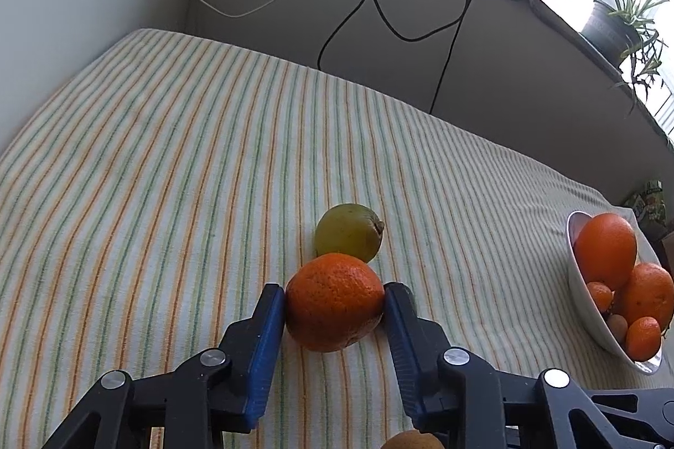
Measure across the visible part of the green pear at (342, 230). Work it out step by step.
Actual span: about 3.4 cm
Edge pixels: (315, 227), (383, 236)
Apparent span = sqrt((383 - 315)^2 + (236 - 227)^2) = 69 px
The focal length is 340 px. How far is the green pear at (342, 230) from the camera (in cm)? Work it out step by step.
Depth = focal length * actual span / apparent span = 340 * 3.4 / 69 = 16.8 cm
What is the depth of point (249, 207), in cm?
17.4
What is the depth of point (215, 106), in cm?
21.6
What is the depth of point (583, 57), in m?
0.46
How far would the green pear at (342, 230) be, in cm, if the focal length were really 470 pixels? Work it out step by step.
Depth = focal length * actual span / apparent span = 470 * 3.4 / 69 = 23.2 cm
